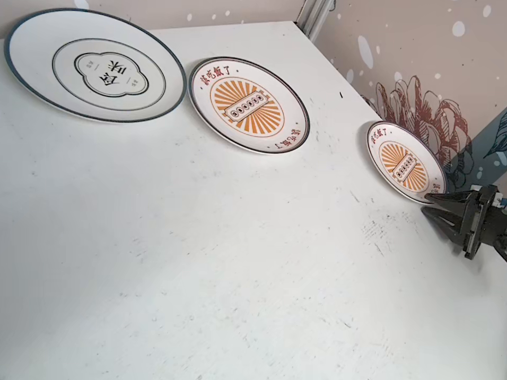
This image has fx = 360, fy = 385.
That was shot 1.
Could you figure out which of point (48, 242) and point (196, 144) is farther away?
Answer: point (196, 144)
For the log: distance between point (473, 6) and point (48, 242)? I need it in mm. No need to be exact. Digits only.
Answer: 663
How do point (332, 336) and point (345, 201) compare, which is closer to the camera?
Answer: point (332, 336)
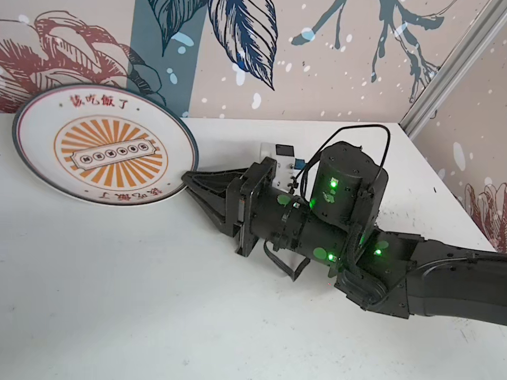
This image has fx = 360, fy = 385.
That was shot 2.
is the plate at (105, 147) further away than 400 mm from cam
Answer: yes
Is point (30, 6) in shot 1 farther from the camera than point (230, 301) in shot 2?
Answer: yes
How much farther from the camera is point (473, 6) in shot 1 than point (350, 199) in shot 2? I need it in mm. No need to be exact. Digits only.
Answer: 213
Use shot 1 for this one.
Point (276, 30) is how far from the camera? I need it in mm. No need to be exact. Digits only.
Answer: 711
